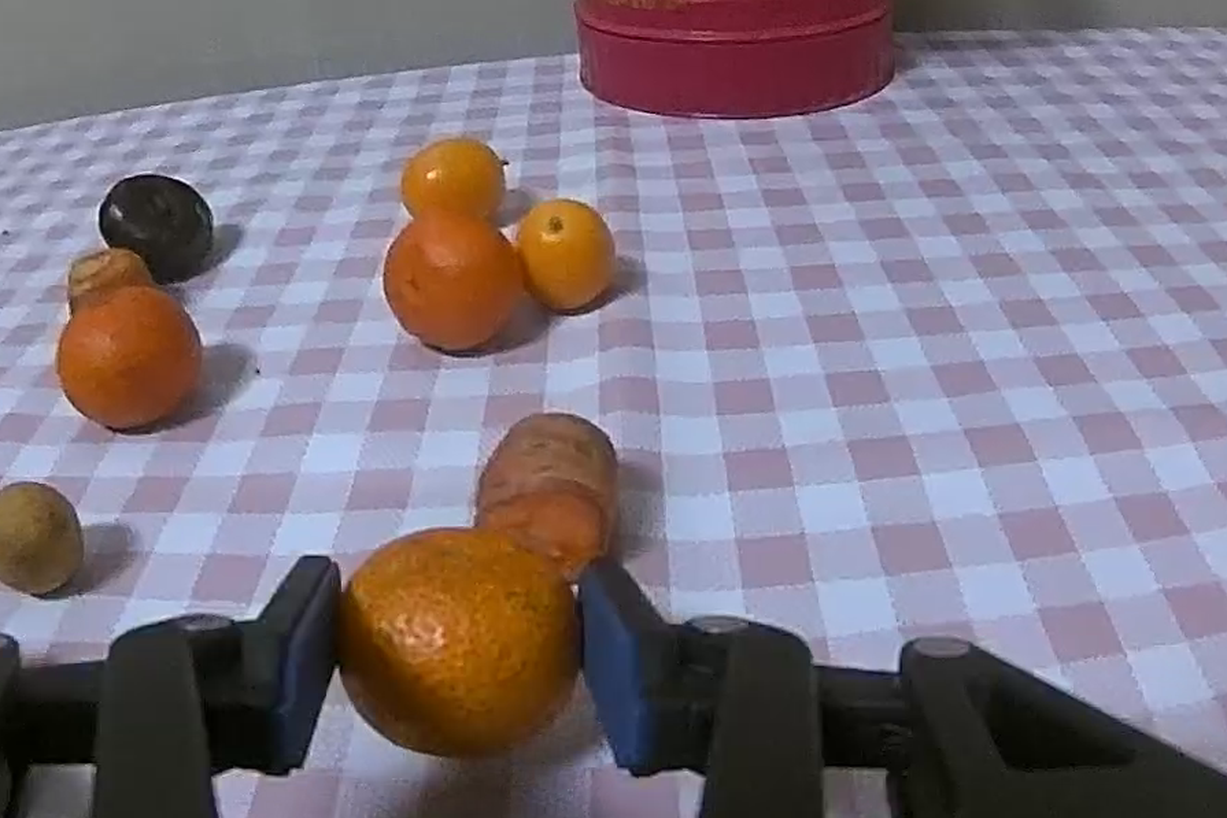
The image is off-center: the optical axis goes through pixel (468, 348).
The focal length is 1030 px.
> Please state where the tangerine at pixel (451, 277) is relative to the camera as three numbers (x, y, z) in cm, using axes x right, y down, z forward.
(-0.3, -1.4, 26.5)
